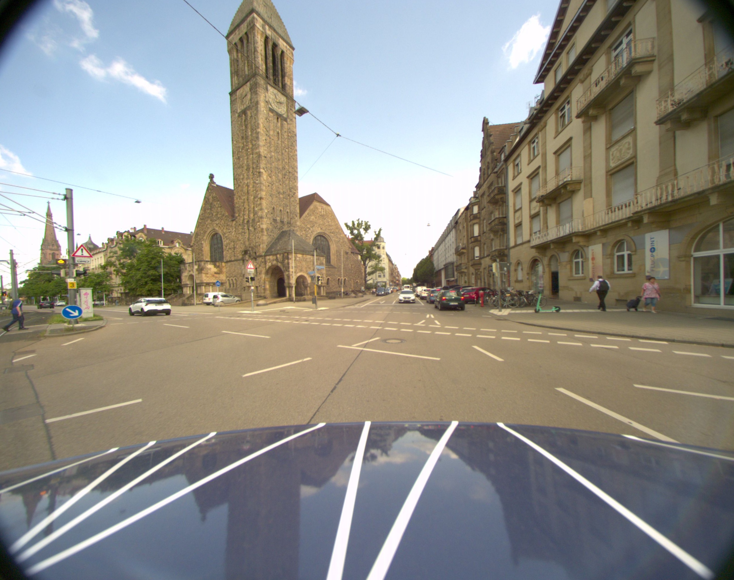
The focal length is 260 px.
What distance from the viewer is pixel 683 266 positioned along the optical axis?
10.8 metres

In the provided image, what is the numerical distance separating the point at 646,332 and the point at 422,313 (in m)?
11.2

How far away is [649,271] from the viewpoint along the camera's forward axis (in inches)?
484

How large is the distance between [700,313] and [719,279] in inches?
61.0

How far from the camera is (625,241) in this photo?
13.6 meters

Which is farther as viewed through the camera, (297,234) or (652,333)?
(297,234)

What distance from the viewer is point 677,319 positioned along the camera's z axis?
10784 millimetres

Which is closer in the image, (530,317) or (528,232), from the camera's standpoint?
(530,317)

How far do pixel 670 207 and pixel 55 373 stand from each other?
66.6 feet

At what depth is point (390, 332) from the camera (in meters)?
10.5

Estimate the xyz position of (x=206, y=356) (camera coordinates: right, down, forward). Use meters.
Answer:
(-4.39, 1.72, 6.99)

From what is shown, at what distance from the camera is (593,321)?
38.8 ft

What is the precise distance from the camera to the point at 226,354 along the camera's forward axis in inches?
283

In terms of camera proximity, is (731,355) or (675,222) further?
(675,222)

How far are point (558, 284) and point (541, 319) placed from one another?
9.71 meters

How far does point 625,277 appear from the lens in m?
14.0

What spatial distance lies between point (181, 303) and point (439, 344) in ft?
138

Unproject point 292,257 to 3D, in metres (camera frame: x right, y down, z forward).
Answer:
(-10.03, -4.66, 34.26)

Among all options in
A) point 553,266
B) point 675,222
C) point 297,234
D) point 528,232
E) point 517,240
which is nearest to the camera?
point 675,222

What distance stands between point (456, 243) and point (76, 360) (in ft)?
209

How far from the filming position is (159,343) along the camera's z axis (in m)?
8.90

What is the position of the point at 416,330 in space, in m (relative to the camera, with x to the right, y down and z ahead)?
(2.05, 1.60, 11.10)

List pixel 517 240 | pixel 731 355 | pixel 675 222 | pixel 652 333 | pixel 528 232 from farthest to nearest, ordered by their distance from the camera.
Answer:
pixel 517 240, pixel 528 232, pixel 675 222, pixel 652 333, pixel 731 355
